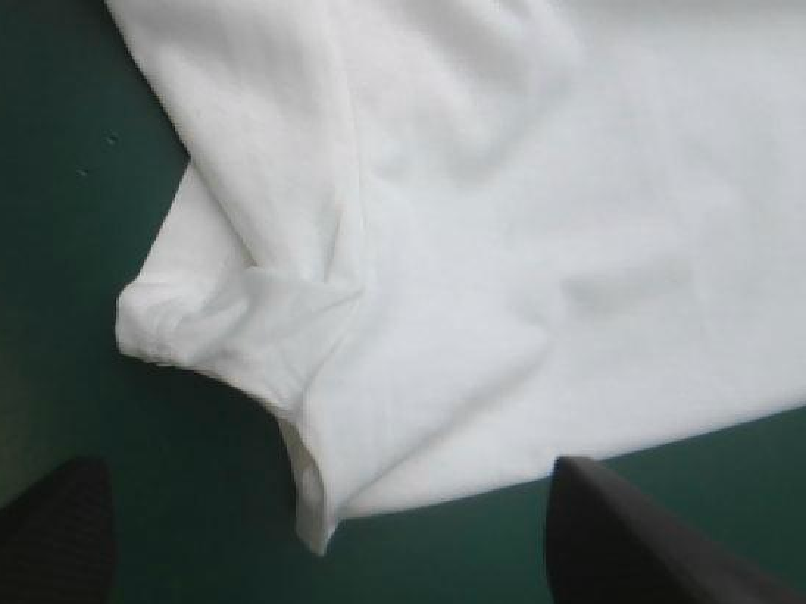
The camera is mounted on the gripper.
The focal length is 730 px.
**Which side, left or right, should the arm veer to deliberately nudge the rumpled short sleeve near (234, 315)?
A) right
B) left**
B

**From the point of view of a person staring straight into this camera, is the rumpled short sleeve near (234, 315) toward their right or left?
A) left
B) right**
B

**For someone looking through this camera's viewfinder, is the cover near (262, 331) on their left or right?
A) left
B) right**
A

